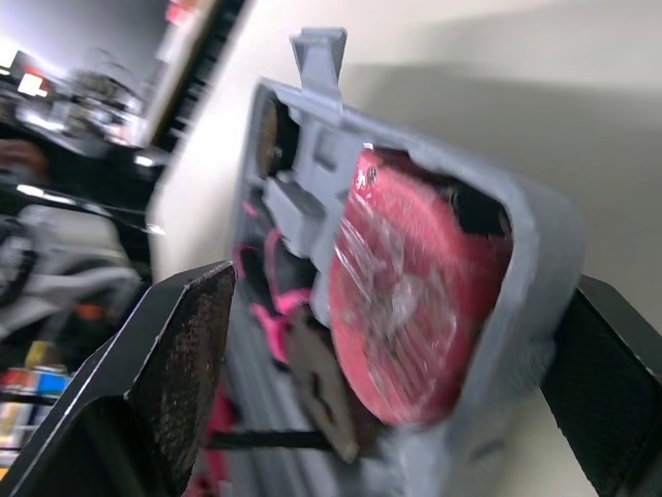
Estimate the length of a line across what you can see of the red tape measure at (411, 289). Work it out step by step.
Actual size ≈ 5.3 cm
Endpoints: (377, 416), (438, 190)
Apparent size = sqrt((438 - 377)^2 + (416 - 190)^2) = 234 px
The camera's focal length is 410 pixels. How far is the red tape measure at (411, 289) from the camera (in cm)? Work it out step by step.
Depth = focal length * actual size / apparent size = 410 * 5.3 / 234 = 9.3 cm
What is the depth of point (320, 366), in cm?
13.7
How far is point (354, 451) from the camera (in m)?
0.119
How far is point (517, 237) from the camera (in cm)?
6.6
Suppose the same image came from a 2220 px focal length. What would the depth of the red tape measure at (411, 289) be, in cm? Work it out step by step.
Depth = focal length * actual size / apparent size = 2220 * 5.3 / 234 = 50.3 cm
